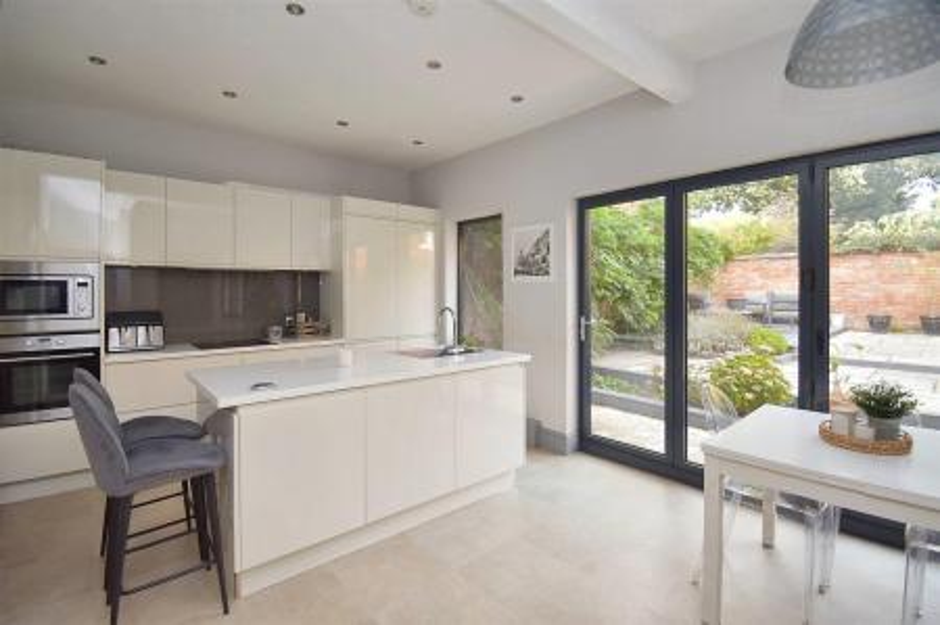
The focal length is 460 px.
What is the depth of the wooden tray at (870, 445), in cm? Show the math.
Edge pixels: (818, 432), (912, 446)
True size ≈ 33.2 cm
Apparent size = √((912 − 818)² + (446 − 432)²) = 95 px
Depth = focal length × true size ÷ apparent size = 460 × 33.2 ÷ 95 = 160.8 cm
